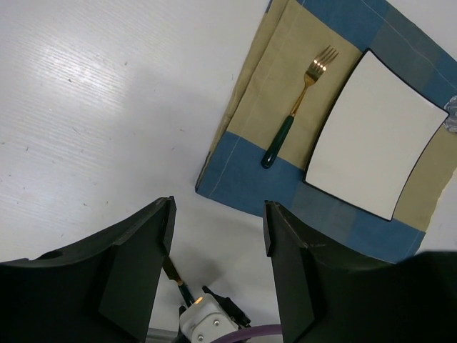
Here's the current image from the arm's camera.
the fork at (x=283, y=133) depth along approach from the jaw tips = 219 mm
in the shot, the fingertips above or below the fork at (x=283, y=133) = Below
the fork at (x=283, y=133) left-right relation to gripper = Right
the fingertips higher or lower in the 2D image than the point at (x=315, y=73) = Lower
